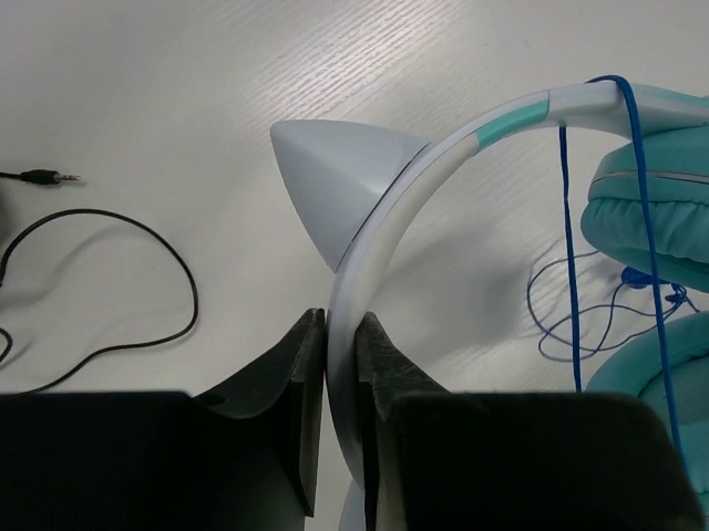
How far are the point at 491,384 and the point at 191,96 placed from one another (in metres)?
0.260

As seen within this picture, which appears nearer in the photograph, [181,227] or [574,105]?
[574,105]

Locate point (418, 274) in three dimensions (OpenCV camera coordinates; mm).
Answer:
(38, 2, 276)

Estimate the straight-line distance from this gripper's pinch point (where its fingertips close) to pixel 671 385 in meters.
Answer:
0.125

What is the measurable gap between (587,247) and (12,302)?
36.0 centimetres

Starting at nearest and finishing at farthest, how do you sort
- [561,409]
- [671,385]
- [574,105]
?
[561,409]
[574,105]
[671,385]

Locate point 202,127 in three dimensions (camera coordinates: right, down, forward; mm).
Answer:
(-92, -85, 256)

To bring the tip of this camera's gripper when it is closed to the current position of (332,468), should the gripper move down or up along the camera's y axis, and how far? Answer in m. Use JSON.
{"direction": "down", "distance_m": 0.114}

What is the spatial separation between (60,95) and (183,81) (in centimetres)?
7.0

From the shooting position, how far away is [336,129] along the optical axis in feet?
0.446

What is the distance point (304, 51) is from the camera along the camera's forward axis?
256 millimetres

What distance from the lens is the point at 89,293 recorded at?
0.852 feet

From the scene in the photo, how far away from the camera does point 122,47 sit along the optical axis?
0.247 meters

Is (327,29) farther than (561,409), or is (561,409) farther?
(327,29)

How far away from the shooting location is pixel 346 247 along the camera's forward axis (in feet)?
0.433

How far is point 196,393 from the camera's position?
10.69 inches

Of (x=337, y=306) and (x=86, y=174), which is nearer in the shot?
(x=337, y=306)

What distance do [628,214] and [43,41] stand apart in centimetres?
30.5

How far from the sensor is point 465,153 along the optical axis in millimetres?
120

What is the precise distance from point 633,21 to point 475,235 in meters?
0.165

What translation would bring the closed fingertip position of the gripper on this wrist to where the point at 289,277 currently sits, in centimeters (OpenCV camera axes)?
(-3.6, -1.3, 12.0)

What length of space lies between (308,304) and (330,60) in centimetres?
14.9

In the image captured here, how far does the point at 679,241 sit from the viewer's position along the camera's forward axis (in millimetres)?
121

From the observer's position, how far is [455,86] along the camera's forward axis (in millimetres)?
265

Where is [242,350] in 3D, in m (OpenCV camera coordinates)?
(-0.073, 0.049, 0.271)

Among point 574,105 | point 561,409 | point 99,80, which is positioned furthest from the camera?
point 99,80

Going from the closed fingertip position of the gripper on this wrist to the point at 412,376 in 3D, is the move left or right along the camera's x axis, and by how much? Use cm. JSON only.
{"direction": "right", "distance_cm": 1.7}
